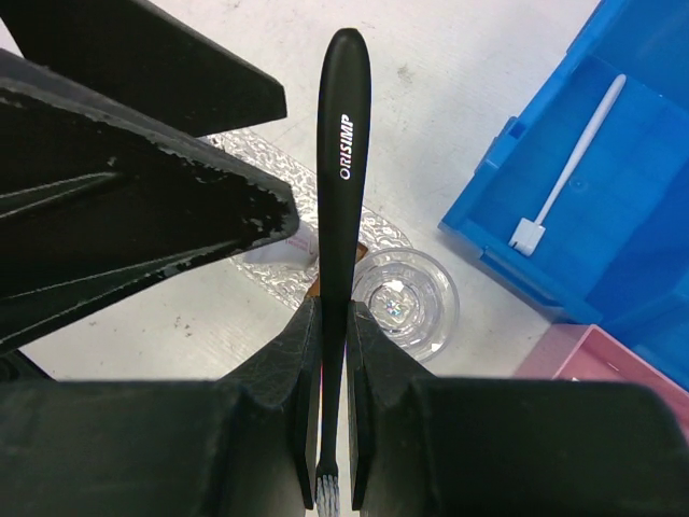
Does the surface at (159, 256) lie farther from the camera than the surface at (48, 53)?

No

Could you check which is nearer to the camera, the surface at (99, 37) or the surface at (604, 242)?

surface at (99, 37)

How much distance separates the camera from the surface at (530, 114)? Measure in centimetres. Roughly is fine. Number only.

28

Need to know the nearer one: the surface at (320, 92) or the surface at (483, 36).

surface at (320, 92)

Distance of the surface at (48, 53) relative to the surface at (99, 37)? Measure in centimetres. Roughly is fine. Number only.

2

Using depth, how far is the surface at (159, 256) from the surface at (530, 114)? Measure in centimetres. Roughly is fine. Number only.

27

